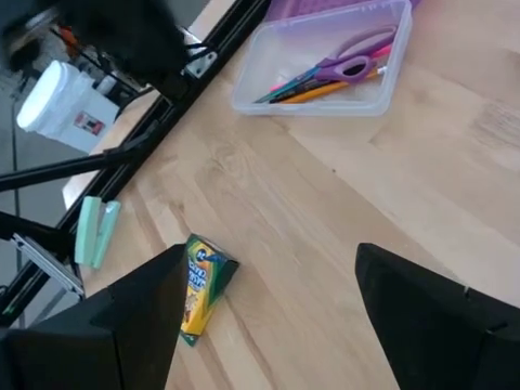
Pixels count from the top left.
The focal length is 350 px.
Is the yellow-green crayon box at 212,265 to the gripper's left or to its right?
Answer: left
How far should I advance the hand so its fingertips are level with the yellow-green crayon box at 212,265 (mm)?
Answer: about 256mm
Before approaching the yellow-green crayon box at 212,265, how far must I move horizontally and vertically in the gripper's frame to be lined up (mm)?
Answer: 40mm to the left and 161mm down
